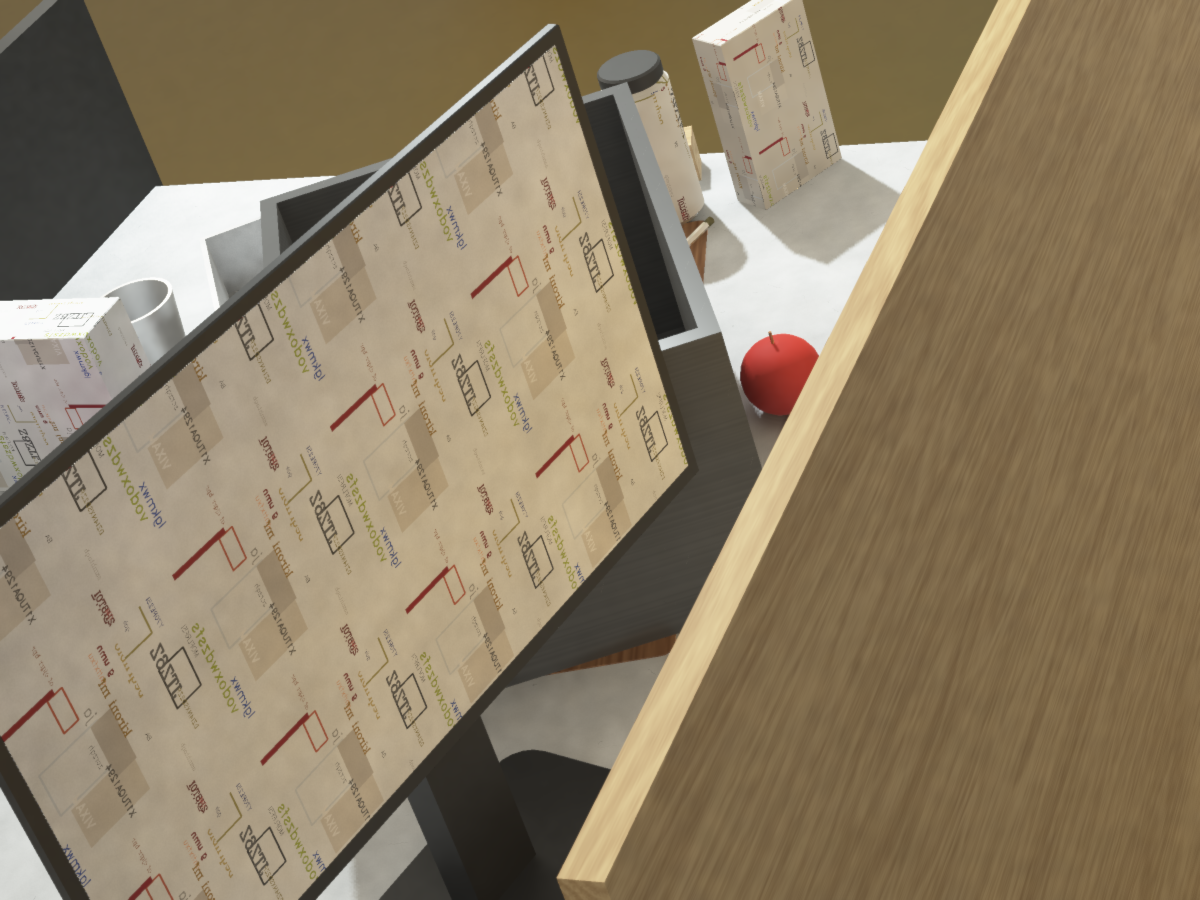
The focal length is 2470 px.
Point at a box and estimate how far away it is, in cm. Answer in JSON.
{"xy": [767, 99], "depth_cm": 210.7}
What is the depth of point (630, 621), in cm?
168.6
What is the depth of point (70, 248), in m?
2.42
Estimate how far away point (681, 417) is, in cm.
158.3
